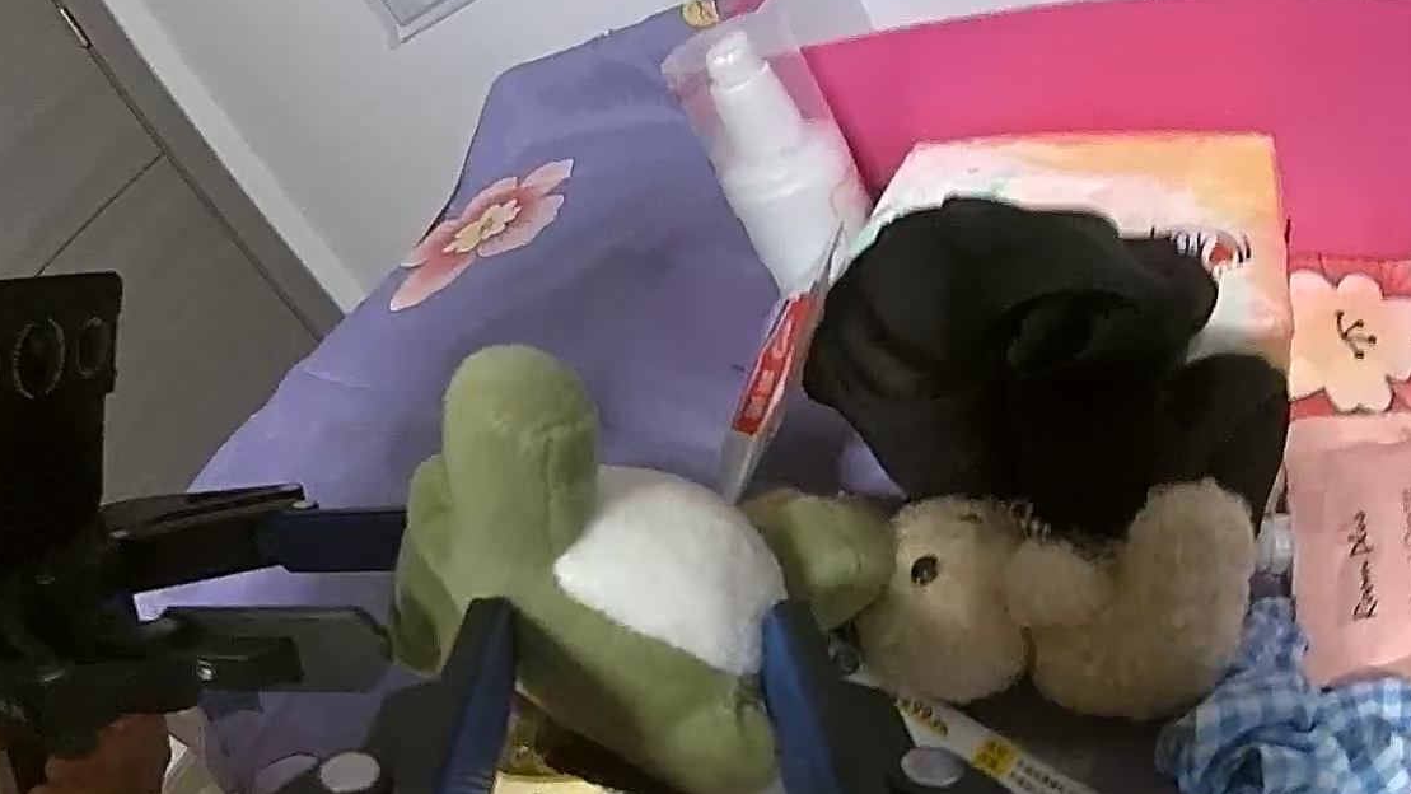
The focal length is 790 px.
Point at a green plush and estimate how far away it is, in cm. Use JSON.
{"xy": [640, 583], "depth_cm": 11.8}
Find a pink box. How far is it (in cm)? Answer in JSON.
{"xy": [952, 48], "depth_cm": 20.7}
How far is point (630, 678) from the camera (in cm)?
11.6
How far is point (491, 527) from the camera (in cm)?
12.1
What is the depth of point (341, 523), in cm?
21.2
